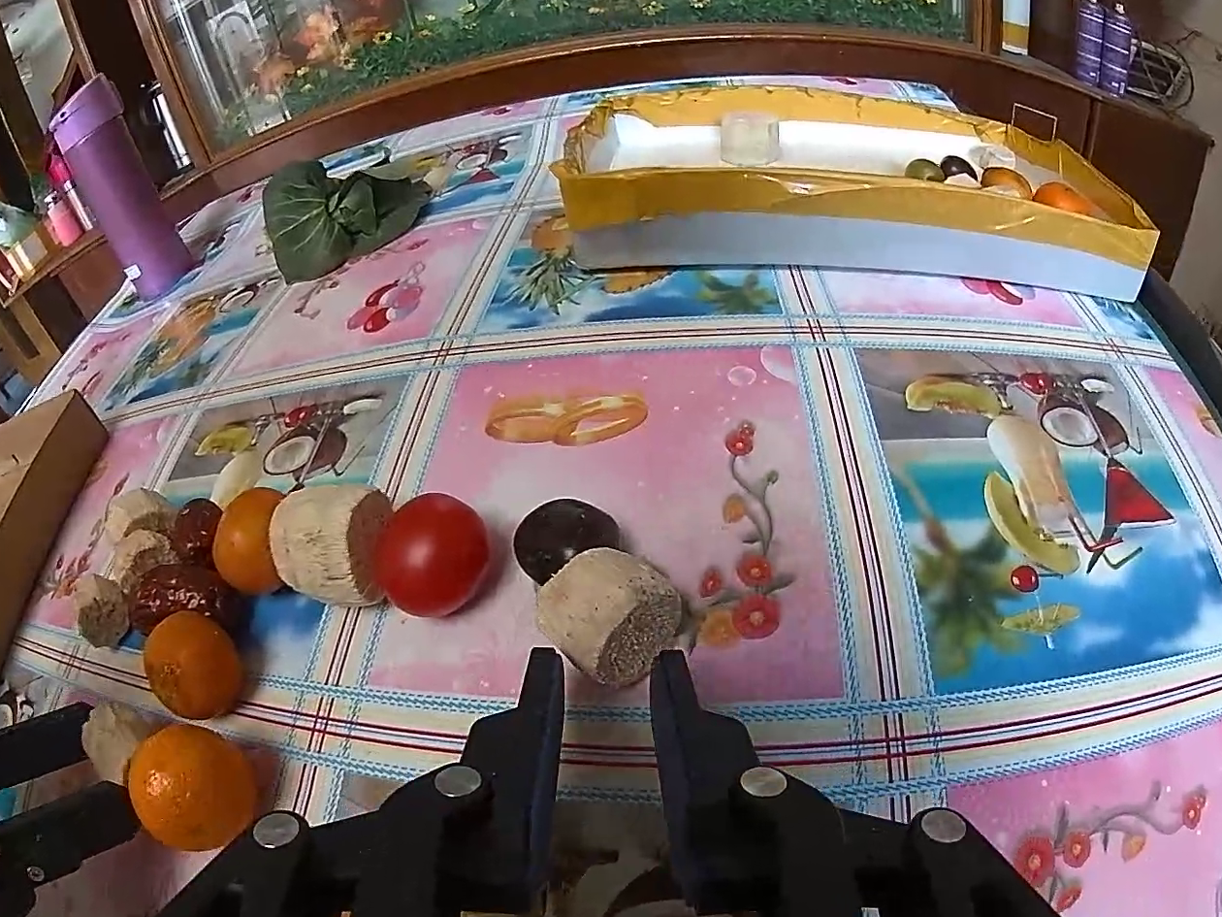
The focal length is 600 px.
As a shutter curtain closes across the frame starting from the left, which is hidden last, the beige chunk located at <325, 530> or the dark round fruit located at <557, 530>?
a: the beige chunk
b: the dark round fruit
b

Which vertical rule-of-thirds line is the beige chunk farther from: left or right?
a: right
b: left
a

